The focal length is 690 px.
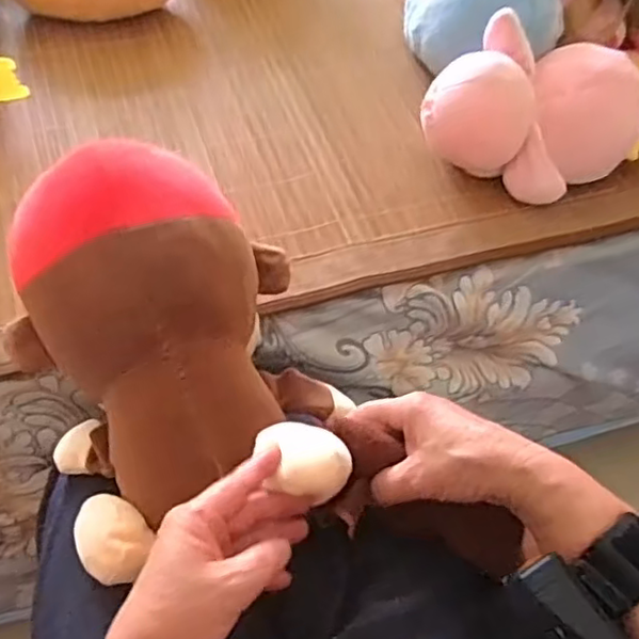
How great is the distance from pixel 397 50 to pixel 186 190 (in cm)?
46.7

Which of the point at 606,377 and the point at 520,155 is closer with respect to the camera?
the point at 520,155

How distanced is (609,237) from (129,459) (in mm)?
581

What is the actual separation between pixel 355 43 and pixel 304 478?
64.9 cm

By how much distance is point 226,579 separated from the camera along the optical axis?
34.8cm

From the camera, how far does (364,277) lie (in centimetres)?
69.2

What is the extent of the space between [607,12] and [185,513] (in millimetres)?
733

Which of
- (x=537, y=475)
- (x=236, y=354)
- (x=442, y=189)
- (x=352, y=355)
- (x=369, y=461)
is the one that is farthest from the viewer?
(x=442, y=189)

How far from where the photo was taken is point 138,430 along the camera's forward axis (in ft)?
1.557

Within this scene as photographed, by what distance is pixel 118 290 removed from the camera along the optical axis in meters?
0.478

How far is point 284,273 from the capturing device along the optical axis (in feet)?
1.873

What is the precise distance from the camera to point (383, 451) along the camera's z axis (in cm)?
45.1

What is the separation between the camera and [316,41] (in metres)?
0.906

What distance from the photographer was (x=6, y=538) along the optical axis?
2.138ft

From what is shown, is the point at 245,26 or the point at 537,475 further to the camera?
the point at 245,26

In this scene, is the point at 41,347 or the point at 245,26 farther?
the point at 245,26

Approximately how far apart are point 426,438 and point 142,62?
25.09 inches

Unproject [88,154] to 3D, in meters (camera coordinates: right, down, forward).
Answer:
(-0.172, -0.119, 0.519)

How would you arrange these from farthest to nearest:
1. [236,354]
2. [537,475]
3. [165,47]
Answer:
[165,47] → [236,354] → [537,475]

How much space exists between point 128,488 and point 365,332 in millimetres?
306

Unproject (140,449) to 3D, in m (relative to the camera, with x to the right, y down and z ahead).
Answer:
(-0.126, 0.093, 0.472)

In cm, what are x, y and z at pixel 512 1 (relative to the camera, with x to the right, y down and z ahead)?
(19.5, -32.0, 76.1)

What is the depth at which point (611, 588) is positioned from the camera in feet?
1.199
